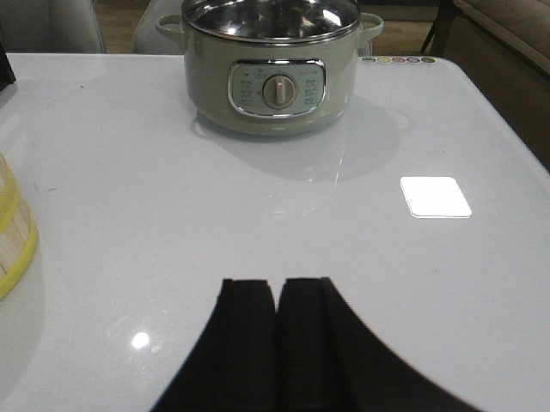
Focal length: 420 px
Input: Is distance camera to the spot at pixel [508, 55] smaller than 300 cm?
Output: yes
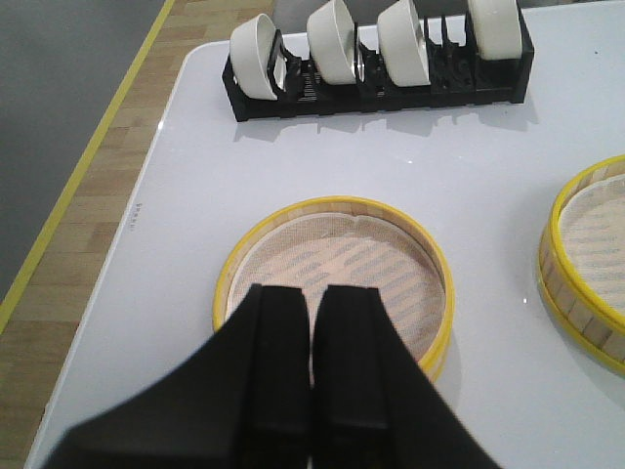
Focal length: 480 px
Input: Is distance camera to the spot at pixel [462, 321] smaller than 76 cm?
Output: yes
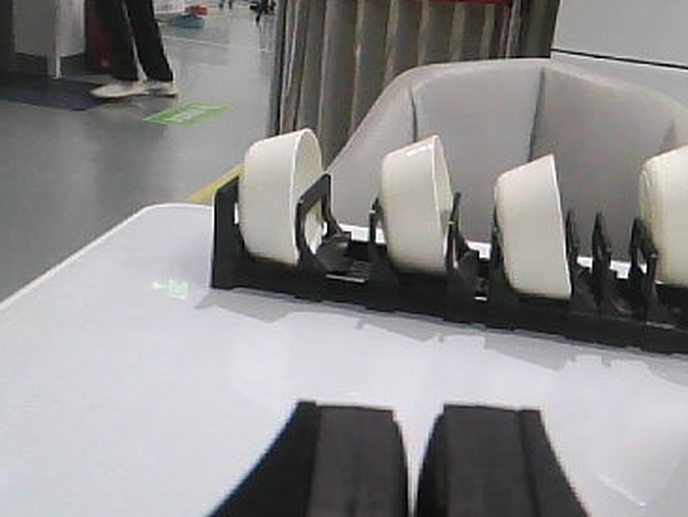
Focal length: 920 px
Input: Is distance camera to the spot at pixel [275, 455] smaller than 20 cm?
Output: yes
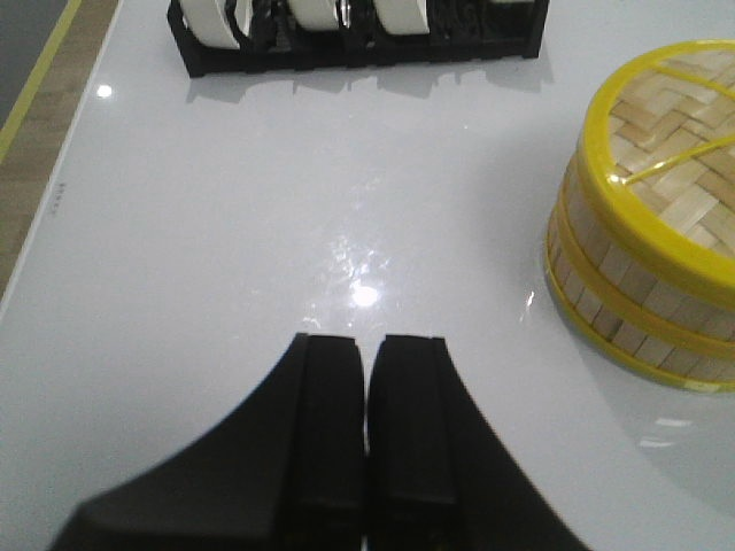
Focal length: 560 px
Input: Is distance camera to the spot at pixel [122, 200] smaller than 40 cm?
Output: no
